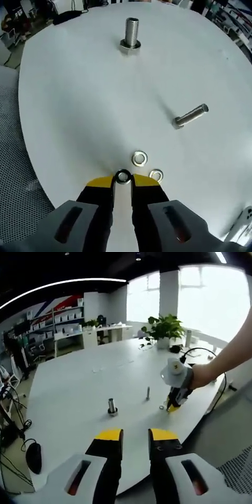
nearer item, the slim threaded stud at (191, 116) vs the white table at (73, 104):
slim threaded stud
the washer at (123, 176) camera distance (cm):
12.4
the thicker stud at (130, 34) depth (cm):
12.9
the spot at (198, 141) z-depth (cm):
14.0
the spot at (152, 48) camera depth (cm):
17.5
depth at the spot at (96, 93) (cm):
14.6
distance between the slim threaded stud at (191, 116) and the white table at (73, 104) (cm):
15.0
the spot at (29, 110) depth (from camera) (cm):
13.5
